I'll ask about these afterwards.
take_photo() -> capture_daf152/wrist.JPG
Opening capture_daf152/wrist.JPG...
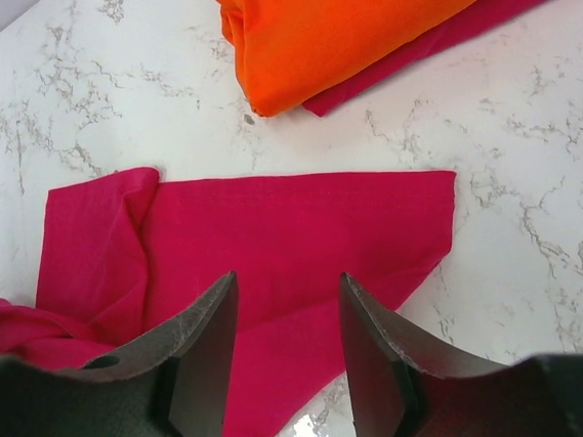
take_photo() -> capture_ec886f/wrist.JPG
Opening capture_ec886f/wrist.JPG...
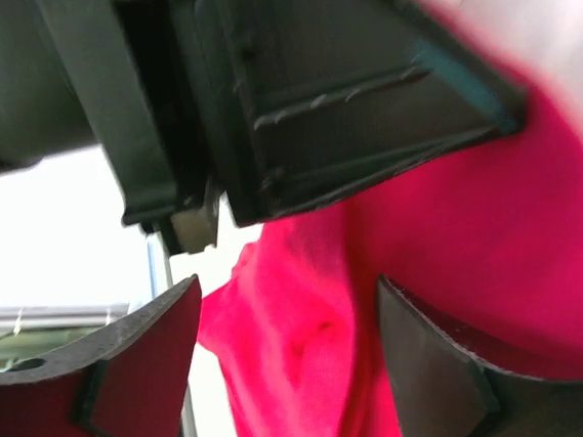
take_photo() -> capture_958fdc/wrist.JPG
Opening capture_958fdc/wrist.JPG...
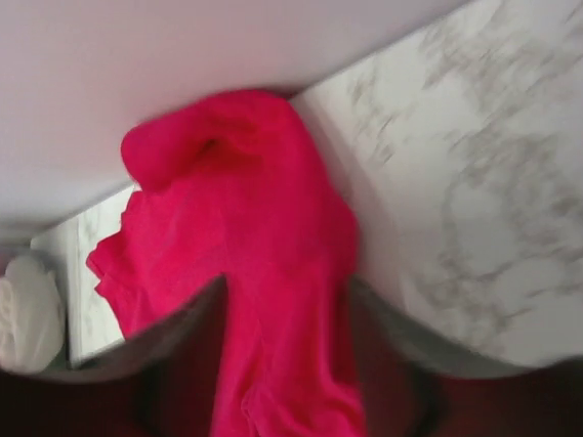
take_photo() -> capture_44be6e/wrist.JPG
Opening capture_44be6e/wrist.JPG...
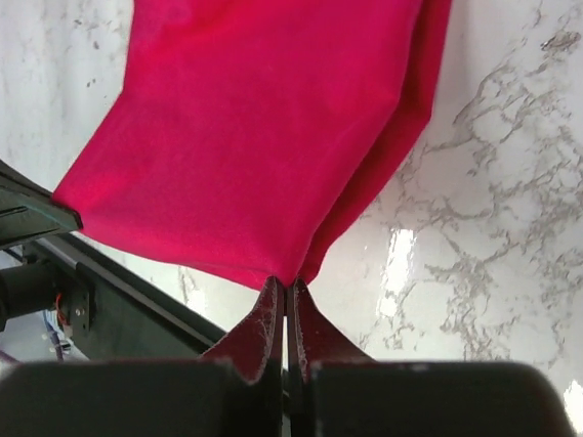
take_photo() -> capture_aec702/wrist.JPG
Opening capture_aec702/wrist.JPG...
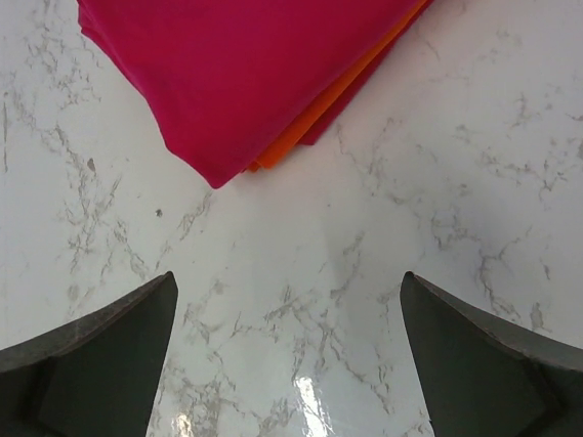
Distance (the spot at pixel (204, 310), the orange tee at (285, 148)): 113mm
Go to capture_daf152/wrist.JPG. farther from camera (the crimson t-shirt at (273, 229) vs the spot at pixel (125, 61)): The spot at pixel (125, 61)
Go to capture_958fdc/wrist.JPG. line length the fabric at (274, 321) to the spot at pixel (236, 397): 52mm
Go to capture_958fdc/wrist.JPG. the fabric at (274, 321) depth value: 187mm
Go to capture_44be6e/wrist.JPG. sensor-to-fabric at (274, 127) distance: 243mm
